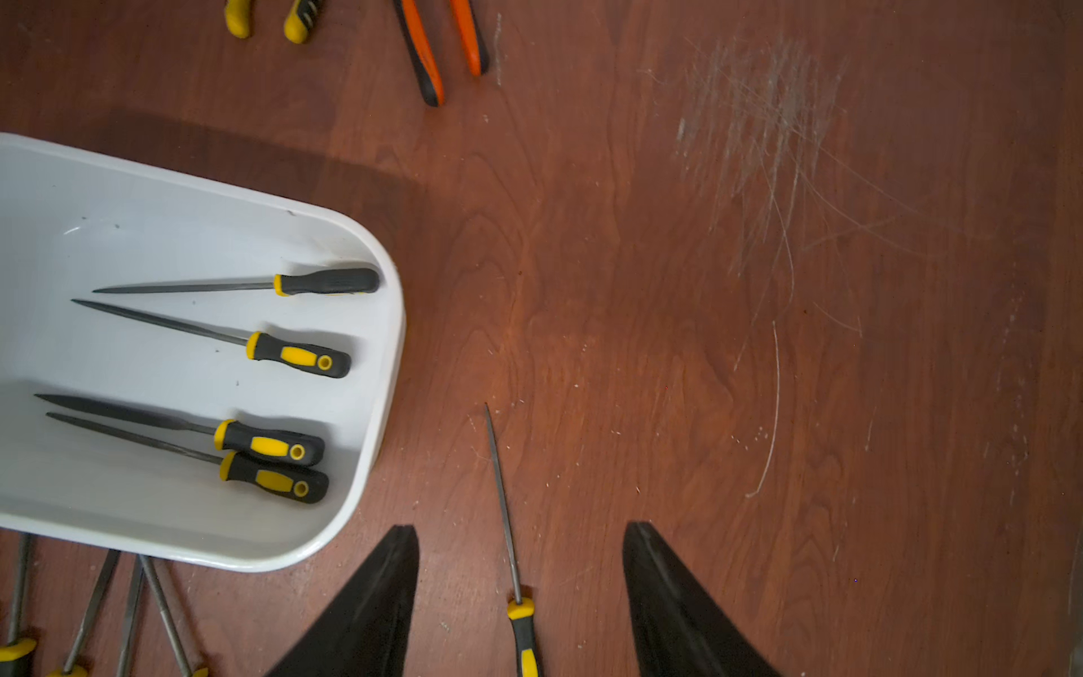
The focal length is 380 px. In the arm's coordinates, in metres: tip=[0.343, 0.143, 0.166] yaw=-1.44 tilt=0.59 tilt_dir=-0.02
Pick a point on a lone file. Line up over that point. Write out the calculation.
Lone file: at (506, 515)
Where the gripper would land: (506, 446)
Offset right in the picture ≈ 0.000 m
Offset up in the picture ≈ -0.040 m
Picture right, in the arm's axes = (cos(yaw), sin(yaw)) = (cos(-1.44), sin(-1.44)) = (0.130, -0.991)
Picture up, in the arm's axes = (-sin(yaw), cos(yaw)) = (0.991, 0.130)
Move = offset right · picture right + offset up · picture up = 0.000 · (0.130, -0.991) + (-0.040) · (0.991, 0.130) = (-0.040, -0.005) m
New position = tip + move = (0.343, 0.143) + (-0.040, -0.005) = (0.303, 0.138) m
Length of the move = √((-0.040)² + (-0.005)²) = 0.040 m
Lined up before moving (within 0.02 m)? 0.040 ≥ 0.02, so no
